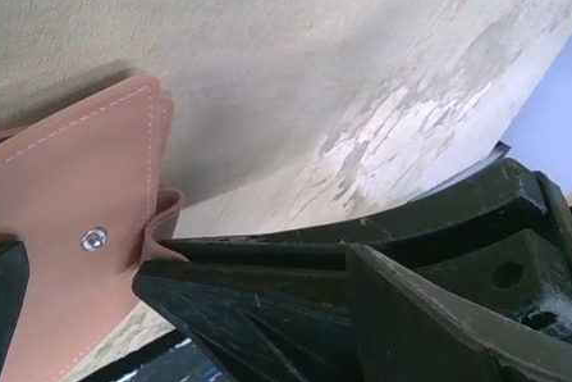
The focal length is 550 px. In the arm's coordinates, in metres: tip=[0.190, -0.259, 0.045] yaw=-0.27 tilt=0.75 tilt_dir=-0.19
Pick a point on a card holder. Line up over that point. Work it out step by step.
Card holder: pixel (45, 183)
Where the gripper would land: (117, 194)
Error right in the image ≈ -0.020 m
Error up in the image ≈ 0.020 m
Image right, in the arm's axes = (cos(yaw), sin(yaw)) = (cos(-0.27), sin(-0.27)) = (0.964, -0.267)
Image up, in the arm's axes = (-sin(yaw), cos(yaw)) = (0.267, 0.964)
Move = error right × image right + error up × image up = -0.020 × (0.964, -0.267) + 0.020 × (0.267, 0.964) = (-0.014, 0.025) m
Target = tip + move = (0.190, -0.259) + (-0.014, 0.025) = (0.176, -0.234) m
Distance to move = √((-0.014)² + 0.025²) = 0.029 m
Lined up before the move (within 0.02 m)? 0.029 ≥ 0.02, so no
